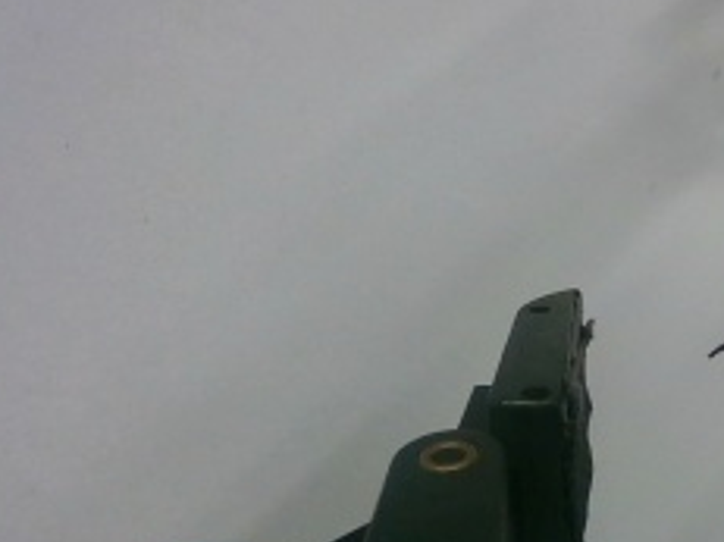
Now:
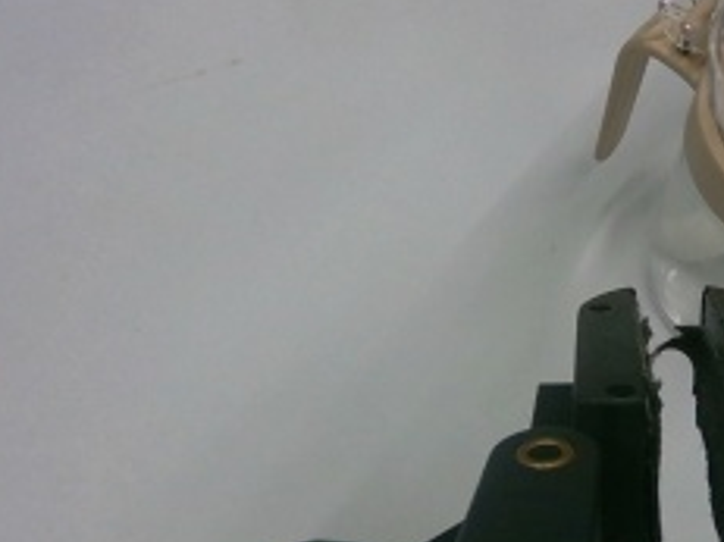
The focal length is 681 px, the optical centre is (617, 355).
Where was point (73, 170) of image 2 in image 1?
[94, 27]
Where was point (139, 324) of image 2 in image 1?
[152, 215]
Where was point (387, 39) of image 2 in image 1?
out of view
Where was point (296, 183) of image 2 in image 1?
[356, 73]
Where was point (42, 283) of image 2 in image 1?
[41, 153]
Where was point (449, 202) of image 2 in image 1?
[534, 116]
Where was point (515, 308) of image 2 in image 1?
[603, 250]
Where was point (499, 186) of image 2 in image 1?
[595, 105]
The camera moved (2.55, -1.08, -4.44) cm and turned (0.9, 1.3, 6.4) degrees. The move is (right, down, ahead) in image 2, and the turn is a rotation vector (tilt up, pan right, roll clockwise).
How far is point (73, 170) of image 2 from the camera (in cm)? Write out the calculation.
In image 1: (94, 27)
Lens distortion: small
Corrected for the turn = (94, 27) rotated by (-0.9, -1.3, -6.4) degrees = (39, 96)
Disparity in y = 96 - 170 = -74 px
Pixels from centre = 96 - 355 = -259 px
Depth = (focal length * move down - pixels from centre * move ahead) / disparity = (681 * (-1.08) - (-259) * (-4.44)) / (-74) = (-735.48 - 1149.96) / (-74) = -1885.44 / (-74) = 25.5 cm
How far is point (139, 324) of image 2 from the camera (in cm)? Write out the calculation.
In image 1: (152, 215)
Lens distortion: small
Corrected for the turn = (152, 215) rotated by (-0.9, -1.3, -6.4) degrees = (118, 278)
Disparity in y = 278 - 324 = -46 px
Pixels from centre = 278 - 355 = -77 px
Depth = (focal length * move down - pixels from centre * move ahead) / disparity = (681 * (-1.08) - (-77) * (-4.44)) / (-46) = (-735.48 - 341.88) / (-46) = -1077.36 / (-46) = 23.4 cm
